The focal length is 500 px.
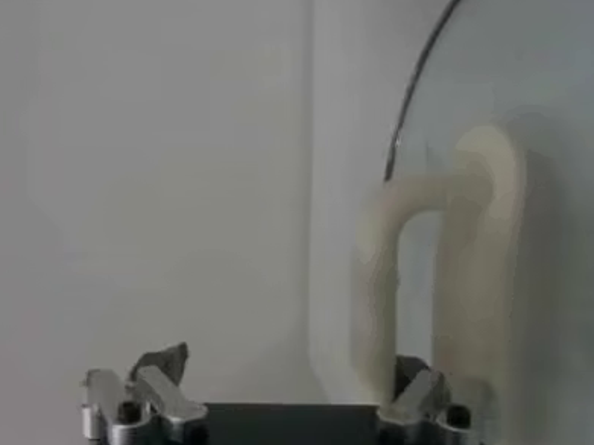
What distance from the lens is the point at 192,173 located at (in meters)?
0.512

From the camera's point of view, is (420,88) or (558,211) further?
(420,88)

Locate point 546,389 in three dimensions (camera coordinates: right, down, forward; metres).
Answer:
(0.091, 0.062, 0.188)

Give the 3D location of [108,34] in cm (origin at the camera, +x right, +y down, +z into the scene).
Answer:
(-18.2, -18.1, 47.1)

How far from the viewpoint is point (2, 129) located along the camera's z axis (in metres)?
0.475

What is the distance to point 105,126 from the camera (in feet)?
1.605

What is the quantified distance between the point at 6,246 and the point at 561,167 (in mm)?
511

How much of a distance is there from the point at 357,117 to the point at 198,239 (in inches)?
9.31

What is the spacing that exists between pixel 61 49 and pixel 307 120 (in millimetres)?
249

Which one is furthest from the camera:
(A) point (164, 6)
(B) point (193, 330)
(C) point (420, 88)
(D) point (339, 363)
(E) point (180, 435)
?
(B) point (193, 330)

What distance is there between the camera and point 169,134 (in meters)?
0.500

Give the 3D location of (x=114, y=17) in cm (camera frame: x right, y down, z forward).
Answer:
(-17.5, -19.6, 46.9)

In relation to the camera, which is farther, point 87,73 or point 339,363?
point 87,73

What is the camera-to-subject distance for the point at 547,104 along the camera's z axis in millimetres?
181

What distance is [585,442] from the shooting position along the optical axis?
0.561 ft

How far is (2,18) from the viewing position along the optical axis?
17.88 inches

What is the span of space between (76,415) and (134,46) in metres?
0.412

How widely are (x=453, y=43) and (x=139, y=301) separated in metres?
0.420

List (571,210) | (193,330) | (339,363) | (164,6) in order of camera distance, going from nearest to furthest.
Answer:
(571,210), (339,363), (164,6), (193,330)

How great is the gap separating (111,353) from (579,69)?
51.8cm

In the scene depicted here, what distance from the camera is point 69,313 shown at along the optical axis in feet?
1.723

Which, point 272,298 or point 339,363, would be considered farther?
point 272,298

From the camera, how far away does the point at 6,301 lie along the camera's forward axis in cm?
51.2
